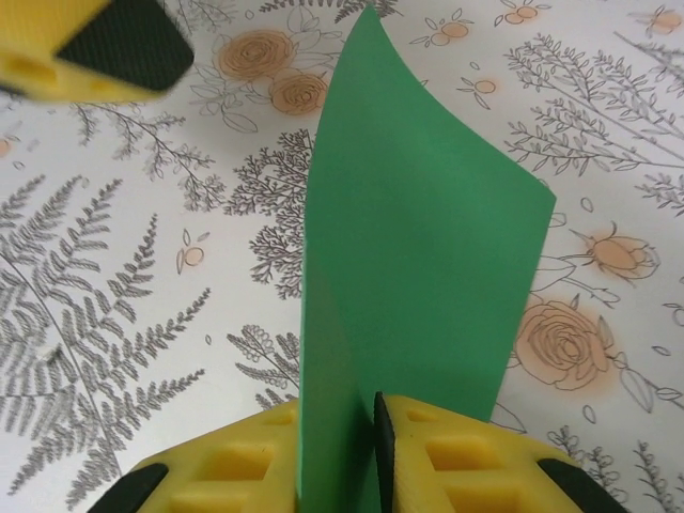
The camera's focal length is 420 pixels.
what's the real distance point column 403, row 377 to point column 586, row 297 6.6 cm
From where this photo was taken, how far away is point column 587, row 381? 11.8 cm
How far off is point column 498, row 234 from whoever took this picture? 13.8 cm
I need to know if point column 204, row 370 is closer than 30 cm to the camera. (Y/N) Y
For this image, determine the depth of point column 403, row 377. 11.0 cm
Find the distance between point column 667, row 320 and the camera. 12.4 cm
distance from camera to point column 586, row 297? 13.0 cm
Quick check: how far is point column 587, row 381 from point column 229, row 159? 15.1 cm
